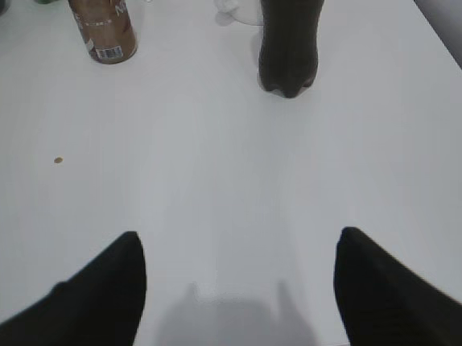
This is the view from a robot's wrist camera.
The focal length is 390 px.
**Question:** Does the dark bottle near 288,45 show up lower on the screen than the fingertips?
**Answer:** No

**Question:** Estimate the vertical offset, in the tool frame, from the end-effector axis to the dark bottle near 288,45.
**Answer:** 3.6 cm up

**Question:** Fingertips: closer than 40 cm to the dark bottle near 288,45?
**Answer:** Yes

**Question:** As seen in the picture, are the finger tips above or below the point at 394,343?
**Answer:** Above

